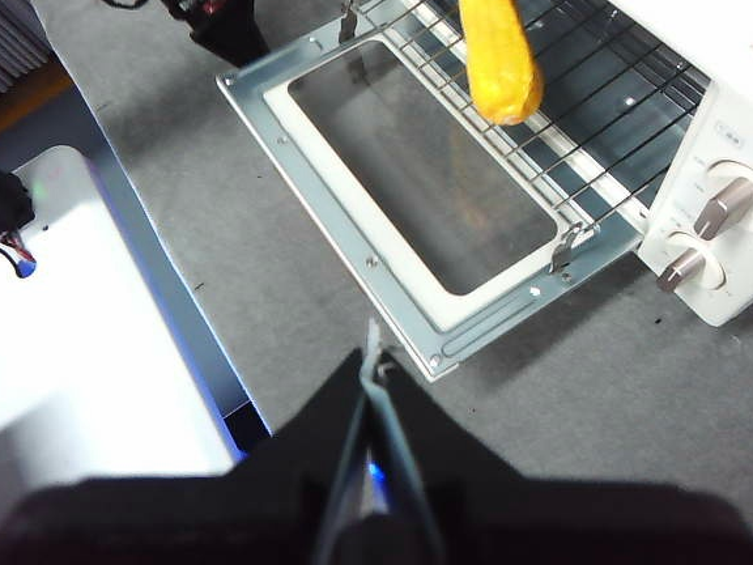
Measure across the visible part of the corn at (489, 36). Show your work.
True size ≈ 3.4 cm
Endpoints: (466, 44), (522, 26)
Size in the image = √((522 - 466)² + (44 - 26)²) = 59 px
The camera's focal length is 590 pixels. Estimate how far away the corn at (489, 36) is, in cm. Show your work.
Distance from the camera = focal length · true size / size in the image = 590 · 3.4 / 59 = 34.0 cm
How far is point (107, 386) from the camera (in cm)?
44.6
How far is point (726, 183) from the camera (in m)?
0.260
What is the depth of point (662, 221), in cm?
33.1
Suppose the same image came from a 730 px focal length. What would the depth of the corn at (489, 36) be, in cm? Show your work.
Distance from the camera = focal length · true size / size in the image = 730 · 3.4 / 59 = 42.1 cm
